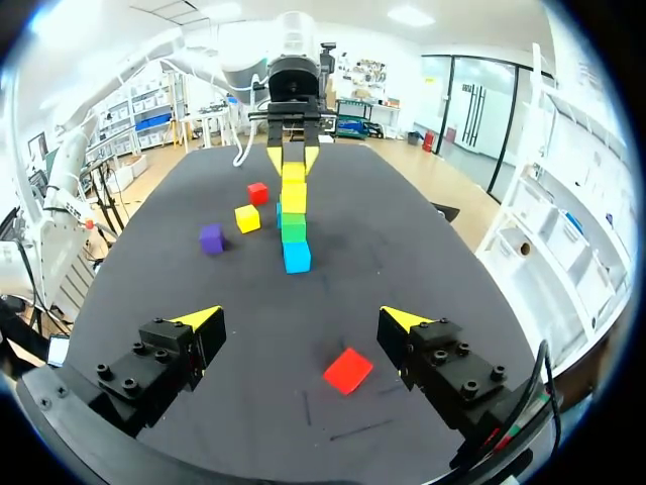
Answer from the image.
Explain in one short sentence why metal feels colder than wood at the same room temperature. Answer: Metal conducts heat away from your skin faster than wood does.
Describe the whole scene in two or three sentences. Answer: A dark table holds several colourful cubes, some of them stacked, while a robot arm's gripper is positioned at the top of the stack. Two black gripper fingers with yellow tips frame the foreground. Behind the table is a bright, white-walled room with shelves, equipment and a glass partition.
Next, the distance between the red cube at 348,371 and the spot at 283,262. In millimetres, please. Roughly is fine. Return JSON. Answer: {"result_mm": 171}
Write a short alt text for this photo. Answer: A wide-angle view of a robot gripper over a stack of colourful blocks on a dark table.
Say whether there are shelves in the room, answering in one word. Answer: Yes
